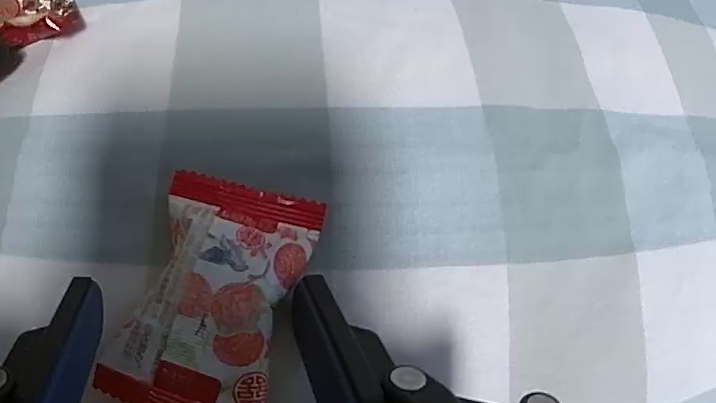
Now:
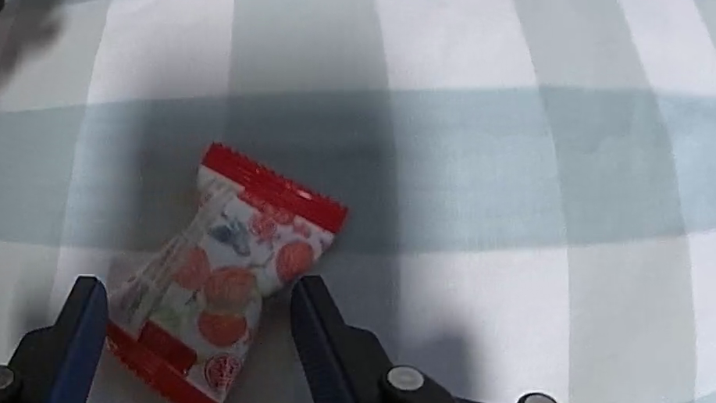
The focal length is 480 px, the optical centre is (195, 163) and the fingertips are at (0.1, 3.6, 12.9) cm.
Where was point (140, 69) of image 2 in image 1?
[87, 82]
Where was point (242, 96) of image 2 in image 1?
[184, 111]
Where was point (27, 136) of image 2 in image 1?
out of view
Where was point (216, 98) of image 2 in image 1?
[158, 112]
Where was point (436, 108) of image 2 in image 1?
[376, 126]
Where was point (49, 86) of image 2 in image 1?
out of view
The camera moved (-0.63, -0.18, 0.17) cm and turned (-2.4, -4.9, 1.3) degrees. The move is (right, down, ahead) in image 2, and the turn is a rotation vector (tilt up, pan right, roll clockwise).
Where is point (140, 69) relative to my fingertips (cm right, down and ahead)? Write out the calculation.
In image 1: (87, 82)
Lens distortion: too large to triangulate
Depth by eye: about 17.1 cm
Right of the camera = (x - centre x) * depth / focal length = (140 - 195) * 17.1 / 480 = -2.0 cm
Down from the camera = (y - centre y) * depth / focal length = (69 - 163) * 17.1 / 480 = -3.3 cm
Offset = (right, down, depth) - fingertips = (-2.0, -3.3, 17.1) - (0.1, 3.6, 12.9) = (-2.1, -6.9, 4.2) cm
If I closed now, would that point be between the fingertips? no
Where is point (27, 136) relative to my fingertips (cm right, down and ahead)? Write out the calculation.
In image 1: out of view, so can't triangulate
Depth by eye: about 17.5 cm
Right of the camera: about -6.4 cm
Down from the camera: about -1.0 cm
Offset = (right, down, depth) - fingertips = (-6.4, -1.0, 17.5) - (0.1, 3.6, 12.9) = (-6.5, -4.6, 4.6) cm
If I closed now, would that point be between the fingertips? no
